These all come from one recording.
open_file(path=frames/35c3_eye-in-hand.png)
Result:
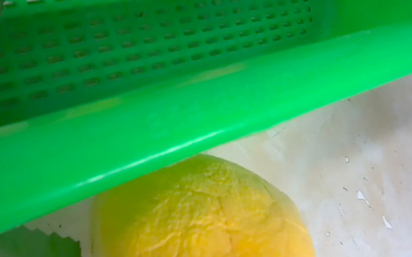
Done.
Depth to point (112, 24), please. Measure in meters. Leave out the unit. 0.158
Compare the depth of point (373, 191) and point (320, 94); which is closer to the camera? point (320, 94)
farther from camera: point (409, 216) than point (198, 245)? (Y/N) Y
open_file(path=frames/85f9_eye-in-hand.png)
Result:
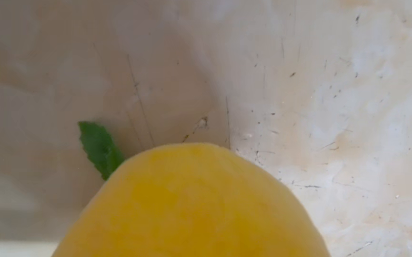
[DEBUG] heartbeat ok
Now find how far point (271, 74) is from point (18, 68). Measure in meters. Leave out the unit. 0.078
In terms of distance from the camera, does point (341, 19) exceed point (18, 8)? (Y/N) Y
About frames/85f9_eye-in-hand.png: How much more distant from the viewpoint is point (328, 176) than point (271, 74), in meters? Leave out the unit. 0.032
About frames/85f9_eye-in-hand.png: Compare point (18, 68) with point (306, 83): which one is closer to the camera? point (18, 68)
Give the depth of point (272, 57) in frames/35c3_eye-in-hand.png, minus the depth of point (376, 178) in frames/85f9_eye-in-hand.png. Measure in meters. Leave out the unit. -0.076
